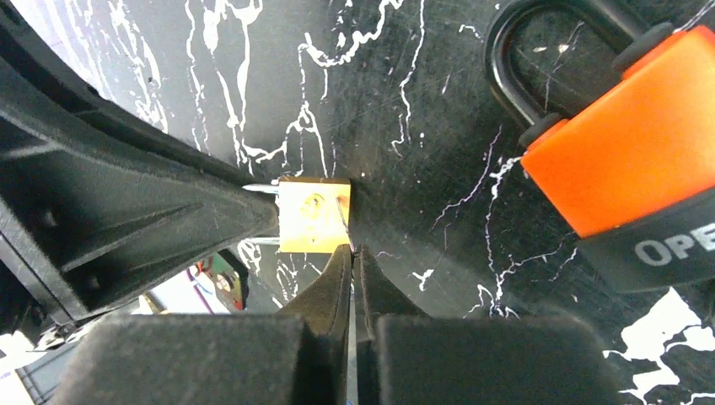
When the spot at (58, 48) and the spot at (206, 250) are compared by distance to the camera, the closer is the spot at (206, 250).
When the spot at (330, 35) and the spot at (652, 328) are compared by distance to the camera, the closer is the spot at (652, 328).
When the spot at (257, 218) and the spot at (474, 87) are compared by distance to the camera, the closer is the spot at (474, 87).
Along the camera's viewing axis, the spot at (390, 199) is 0.155 m out.
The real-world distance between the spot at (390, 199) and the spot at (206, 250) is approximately 0.081 m.
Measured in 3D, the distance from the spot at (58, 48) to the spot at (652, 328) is 0.504 m.
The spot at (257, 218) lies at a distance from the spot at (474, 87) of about 0.101 m.
